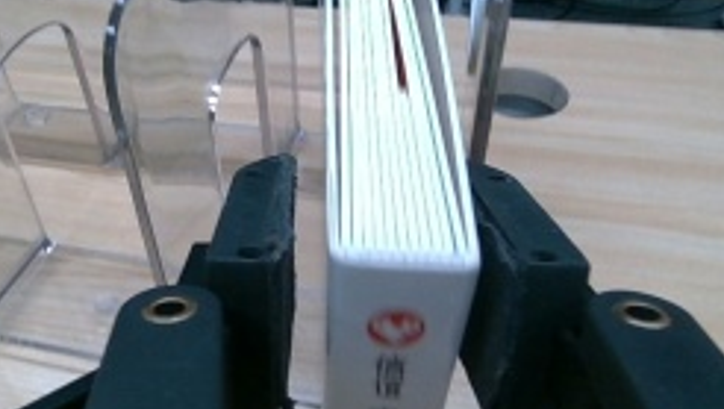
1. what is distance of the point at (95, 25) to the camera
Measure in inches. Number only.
10.2
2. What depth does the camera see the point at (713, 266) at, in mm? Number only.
246
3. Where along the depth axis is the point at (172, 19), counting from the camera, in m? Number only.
0.159
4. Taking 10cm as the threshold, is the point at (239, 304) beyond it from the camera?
no
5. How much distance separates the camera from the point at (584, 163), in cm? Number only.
29.3
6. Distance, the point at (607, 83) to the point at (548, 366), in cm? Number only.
29.5
